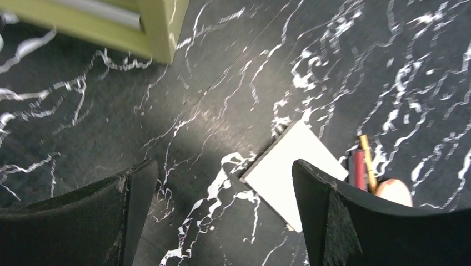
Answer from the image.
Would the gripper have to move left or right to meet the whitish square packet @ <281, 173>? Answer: Right.
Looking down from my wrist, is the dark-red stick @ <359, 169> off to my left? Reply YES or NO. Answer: NO.
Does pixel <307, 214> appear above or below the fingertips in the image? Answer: Below.
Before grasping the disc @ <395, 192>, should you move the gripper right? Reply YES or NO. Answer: YES.
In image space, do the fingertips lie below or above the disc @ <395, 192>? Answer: Above.
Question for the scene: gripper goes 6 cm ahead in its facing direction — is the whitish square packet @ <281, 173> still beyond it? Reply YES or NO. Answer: NO.
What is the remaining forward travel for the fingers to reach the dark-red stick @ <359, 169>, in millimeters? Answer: 50 mm.
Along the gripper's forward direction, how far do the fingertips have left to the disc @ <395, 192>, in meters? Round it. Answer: 0.03 m.
